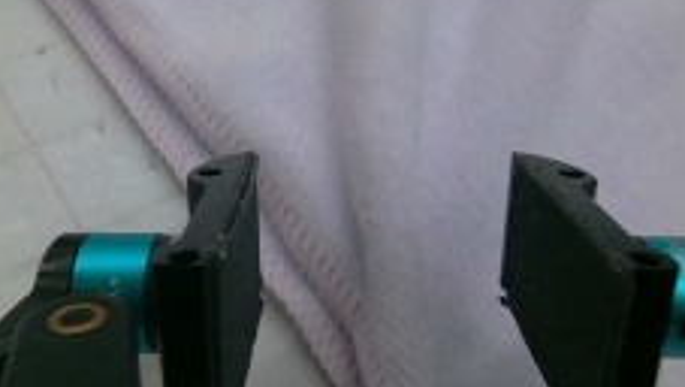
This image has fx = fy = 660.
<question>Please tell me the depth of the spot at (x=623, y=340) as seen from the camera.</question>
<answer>7.3 cm</answer>
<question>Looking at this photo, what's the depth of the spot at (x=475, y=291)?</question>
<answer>11.2 cm</answer>
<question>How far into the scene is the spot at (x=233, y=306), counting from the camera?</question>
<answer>7.9 cm</answer>
